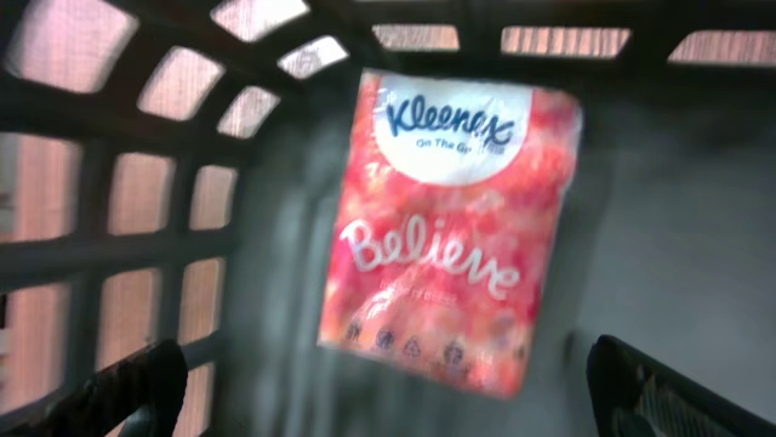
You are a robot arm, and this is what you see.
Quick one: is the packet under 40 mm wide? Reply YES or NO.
NO.
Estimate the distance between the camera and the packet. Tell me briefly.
98 mm from the camera.
